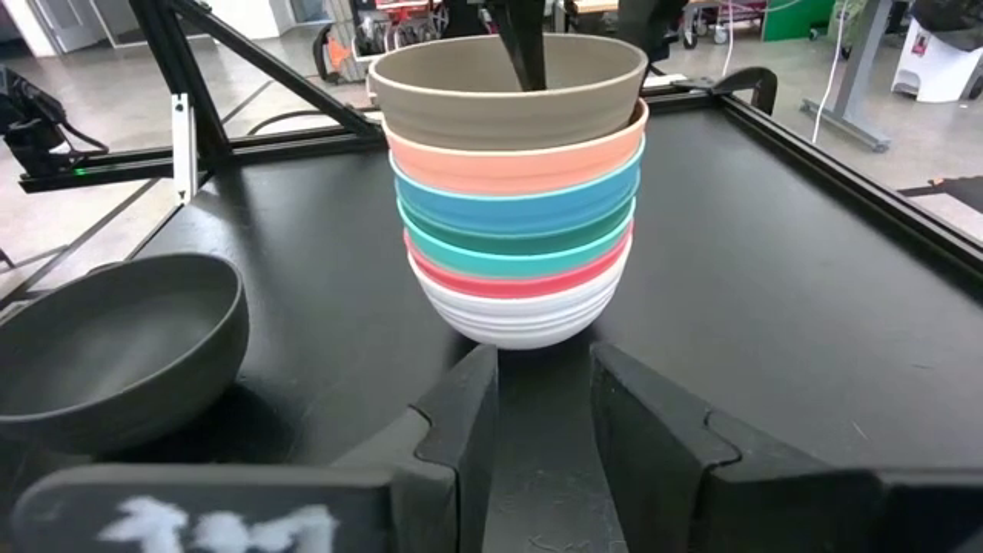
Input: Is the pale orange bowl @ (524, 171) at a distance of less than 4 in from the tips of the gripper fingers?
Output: No.
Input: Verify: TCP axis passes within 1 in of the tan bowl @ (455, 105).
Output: No.
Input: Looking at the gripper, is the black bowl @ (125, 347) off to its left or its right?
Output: Left.
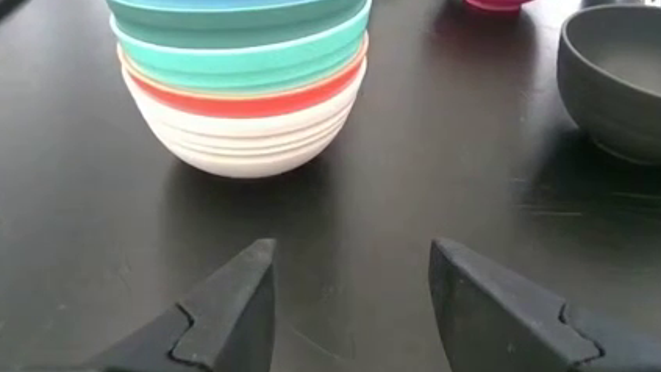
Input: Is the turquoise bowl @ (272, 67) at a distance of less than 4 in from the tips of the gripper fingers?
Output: No.
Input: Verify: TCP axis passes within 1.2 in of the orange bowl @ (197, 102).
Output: No.
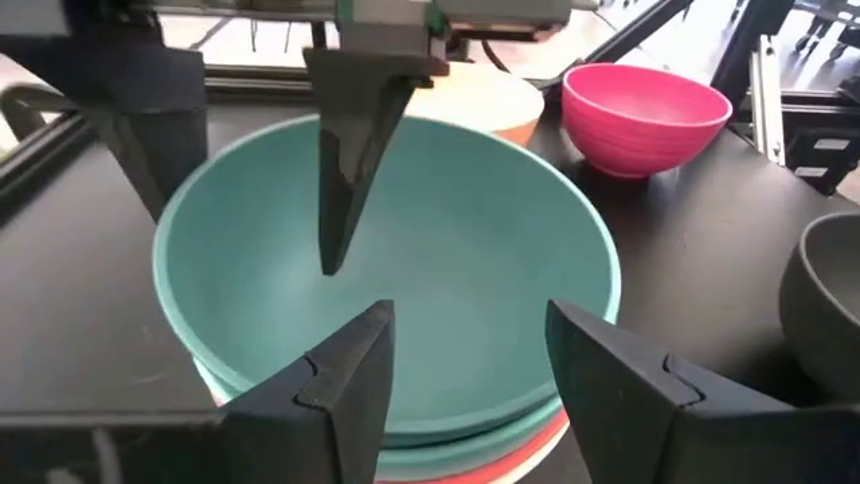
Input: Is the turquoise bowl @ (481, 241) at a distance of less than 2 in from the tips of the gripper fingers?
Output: No.
